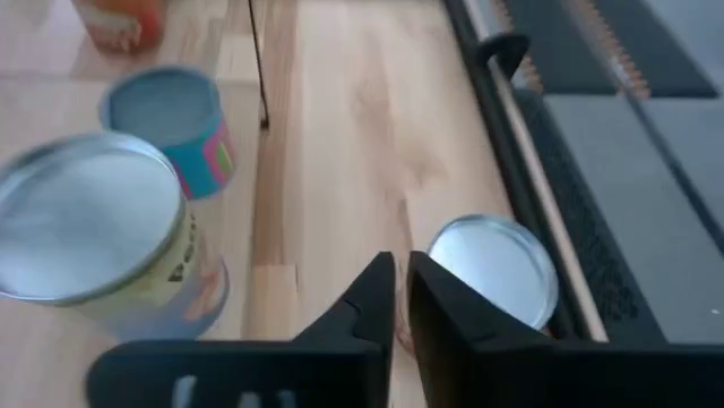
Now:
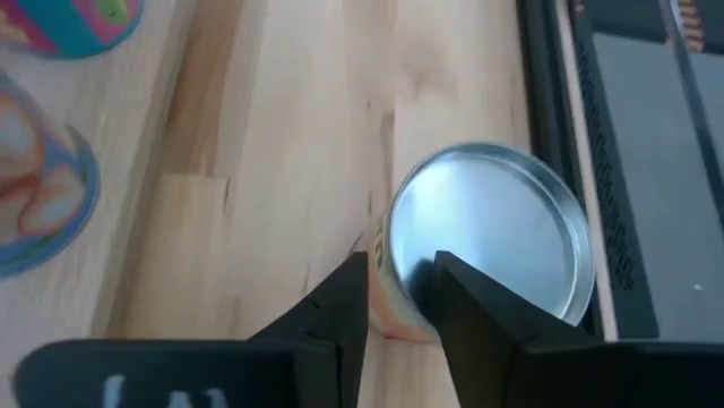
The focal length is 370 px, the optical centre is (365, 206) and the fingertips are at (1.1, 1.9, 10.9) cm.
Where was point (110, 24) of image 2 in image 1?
[222, 172]
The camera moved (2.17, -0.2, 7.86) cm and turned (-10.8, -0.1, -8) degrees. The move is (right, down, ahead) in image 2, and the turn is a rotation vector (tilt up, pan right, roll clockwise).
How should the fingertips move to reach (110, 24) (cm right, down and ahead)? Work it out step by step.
Match in image 1: (222, 172)
Lens distortion: small
With the camera's turn undone = (222, 172) rotated by (10.8, 0.1, 8) degrees = (228, 79)
Parallax in x = 228 - 110 = 118 px
Pixels from centre = 228 - 365 = -137 px
Depth = (focal length * move right - pixels from centre * move ahead) / parallax = (370 * 2.17 - (-137) * 7.86) / 118 = (802.9 - (-1076.82)) / 118 = 1879.72 / 118 = 15.9 cm
Right of the camera: about -11.1 cm
Down from the camera: about -7.9 cm
From the fingertips = (right, down, depth) - fingertips = (-11.1, -7.9, 15.9) - (1.1, 1.9, 10.9) = (-12.2, -9.8, 5.0) cm
Would closing now pinch that exact spot? no
